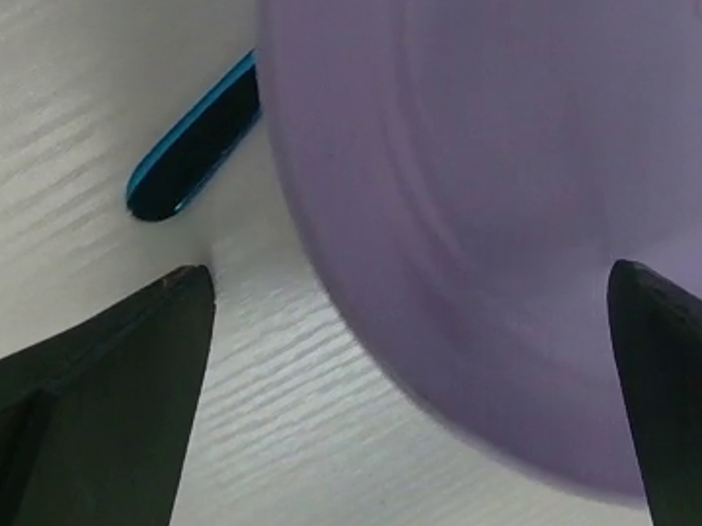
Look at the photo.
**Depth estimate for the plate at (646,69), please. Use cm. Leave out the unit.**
14.3

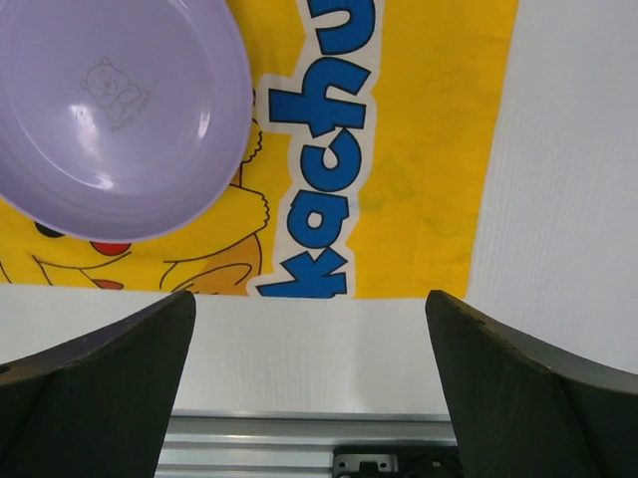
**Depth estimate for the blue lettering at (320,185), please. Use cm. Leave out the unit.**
29.0

